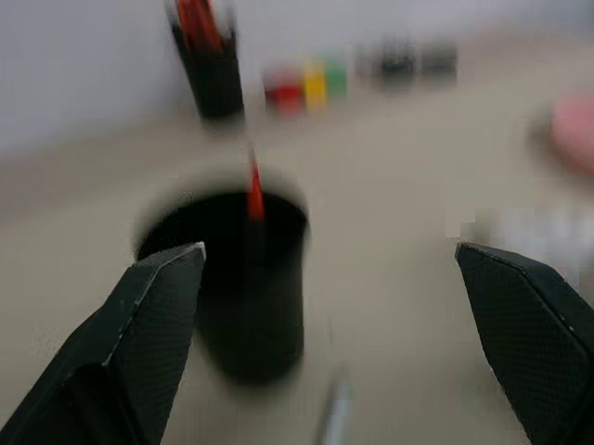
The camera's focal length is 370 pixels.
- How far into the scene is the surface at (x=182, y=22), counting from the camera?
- 42.5 cm.
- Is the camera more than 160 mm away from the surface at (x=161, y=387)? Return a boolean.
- False
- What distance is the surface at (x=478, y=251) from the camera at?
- 9.2 cm.
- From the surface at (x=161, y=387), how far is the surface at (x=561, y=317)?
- 7.5 cm.
